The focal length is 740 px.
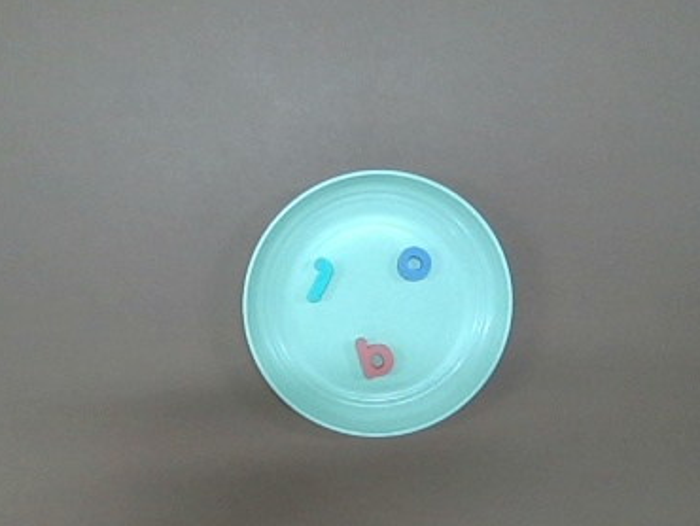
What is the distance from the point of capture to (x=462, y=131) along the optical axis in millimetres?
561

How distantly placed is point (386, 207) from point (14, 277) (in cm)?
28.9

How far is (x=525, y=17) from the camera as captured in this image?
0.558 meters

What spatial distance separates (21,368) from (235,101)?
10.37 inches

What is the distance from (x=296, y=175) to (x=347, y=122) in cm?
5.4

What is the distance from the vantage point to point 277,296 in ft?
1.791

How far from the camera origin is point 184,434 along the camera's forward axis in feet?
1.842

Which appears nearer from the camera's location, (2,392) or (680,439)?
(2,392)

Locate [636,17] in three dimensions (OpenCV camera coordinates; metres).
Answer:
(0.208, -0.177, 0.564)

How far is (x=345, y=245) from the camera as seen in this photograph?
553 millimetres

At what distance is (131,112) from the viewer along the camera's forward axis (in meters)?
0.544

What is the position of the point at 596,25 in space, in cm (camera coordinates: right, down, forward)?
(17.9, -17.2, 56.2)

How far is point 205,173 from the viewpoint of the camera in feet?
1.806

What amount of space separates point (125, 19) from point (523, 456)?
0.449m

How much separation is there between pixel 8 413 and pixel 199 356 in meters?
0.159

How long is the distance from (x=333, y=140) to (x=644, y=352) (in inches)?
11.42

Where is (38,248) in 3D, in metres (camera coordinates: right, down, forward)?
(-0.238, -0.011, 0.545)

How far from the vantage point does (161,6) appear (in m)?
0.541

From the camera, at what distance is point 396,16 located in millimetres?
552

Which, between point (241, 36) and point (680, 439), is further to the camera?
point (680, 439)
